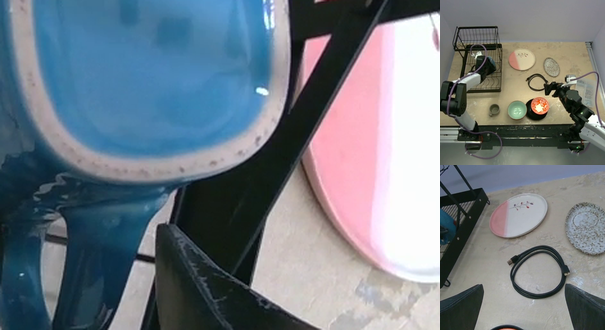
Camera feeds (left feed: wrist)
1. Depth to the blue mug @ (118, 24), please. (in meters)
It's 0.083 meters away.
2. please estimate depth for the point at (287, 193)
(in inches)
11.1 inches or so.
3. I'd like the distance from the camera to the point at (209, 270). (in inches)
Roughly 4.3 inches from the viewpoint.
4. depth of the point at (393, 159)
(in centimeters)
Close to 31.5 centimeters.
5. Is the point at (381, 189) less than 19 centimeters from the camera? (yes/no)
no
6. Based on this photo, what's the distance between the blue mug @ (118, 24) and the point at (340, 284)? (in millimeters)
248 millimeters or so.
